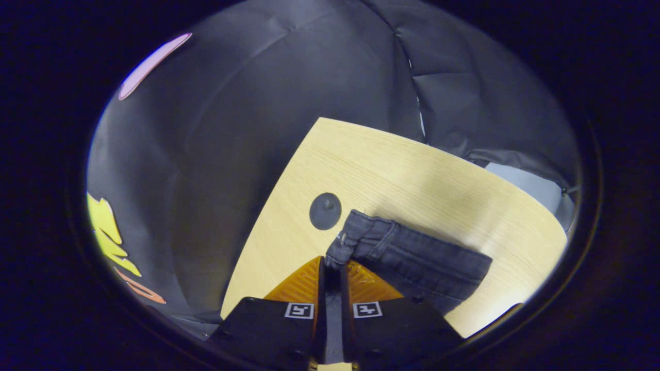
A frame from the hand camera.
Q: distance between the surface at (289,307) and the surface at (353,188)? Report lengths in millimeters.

190 mm.

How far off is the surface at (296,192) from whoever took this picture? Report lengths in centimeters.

29.8 cm.

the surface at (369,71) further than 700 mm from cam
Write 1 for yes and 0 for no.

0

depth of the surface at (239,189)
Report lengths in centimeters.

29.2 cm.

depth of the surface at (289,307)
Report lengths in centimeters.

6.1 cm.

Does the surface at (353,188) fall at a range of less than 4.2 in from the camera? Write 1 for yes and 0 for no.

0

